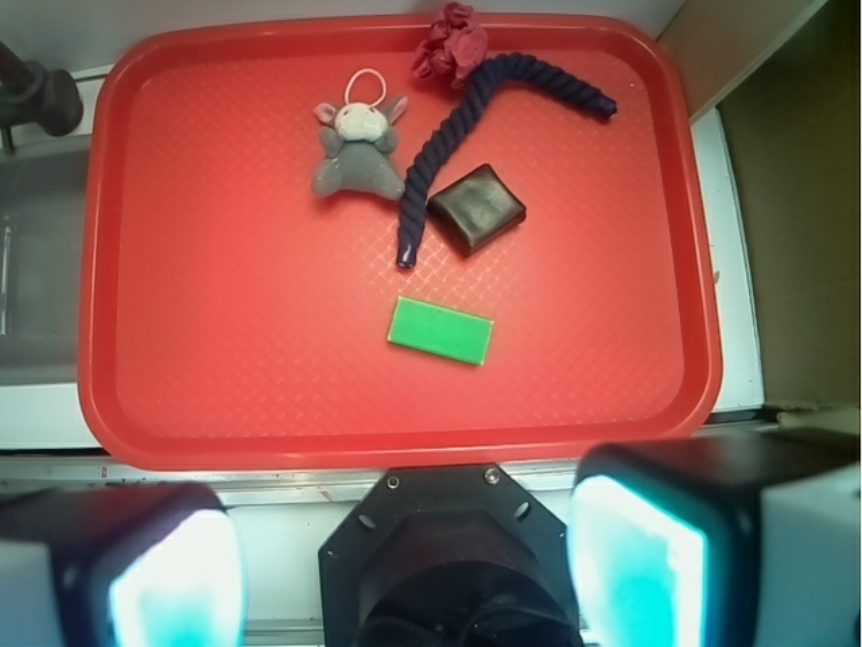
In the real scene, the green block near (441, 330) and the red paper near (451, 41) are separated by 0.18 meters, point to point.
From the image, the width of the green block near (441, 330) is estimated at 0.03 meters.
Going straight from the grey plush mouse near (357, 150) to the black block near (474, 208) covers 0.08 meters.
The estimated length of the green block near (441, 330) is 0.06 meters.
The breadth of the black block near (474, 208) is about 0.04 meters.
